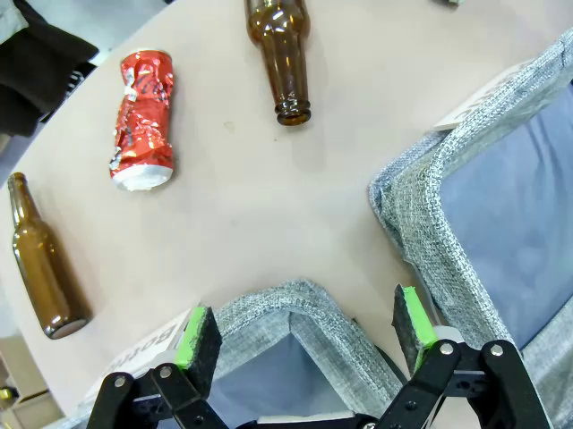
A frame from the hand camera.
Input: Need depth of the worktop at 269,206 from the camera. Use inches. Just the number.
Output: 10.2
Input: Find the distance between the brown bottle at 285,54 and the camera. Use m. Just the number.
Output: 0.229
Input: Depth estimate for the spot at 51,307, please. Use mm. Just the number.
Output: 246
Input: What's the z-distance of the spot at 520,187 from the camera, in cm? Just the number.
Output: 22.2
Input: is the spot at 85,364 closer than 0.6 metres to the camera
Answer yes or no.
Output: yes
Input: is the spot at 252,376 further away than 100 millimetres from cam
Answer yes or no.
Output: yes
